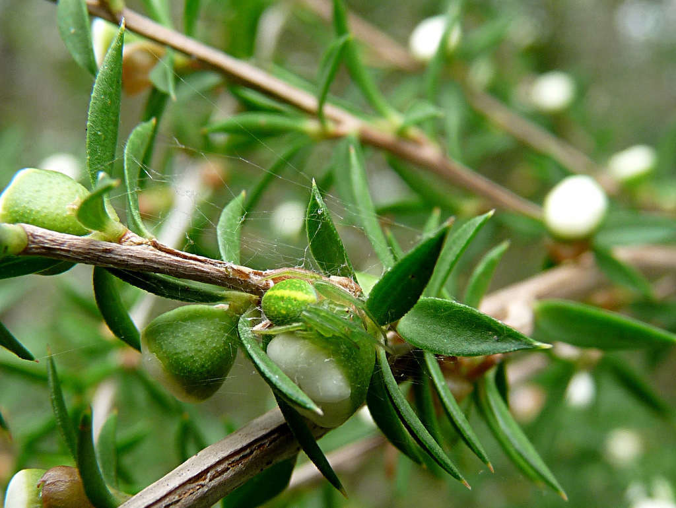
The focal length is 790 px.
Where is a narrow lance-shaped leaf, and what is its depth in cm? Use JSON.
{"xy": [105, 111], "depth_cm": 5.3}
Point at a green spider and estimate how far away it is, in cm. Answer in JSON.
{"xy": [316, 311], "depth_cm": 4.6}
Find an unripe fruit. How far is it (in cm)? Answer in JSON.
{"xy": [327, 371], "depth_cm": 4.9}
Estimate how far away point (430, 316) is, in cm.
5.2
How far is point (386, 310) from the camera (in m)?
0.050
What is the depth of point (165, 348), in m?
0.052
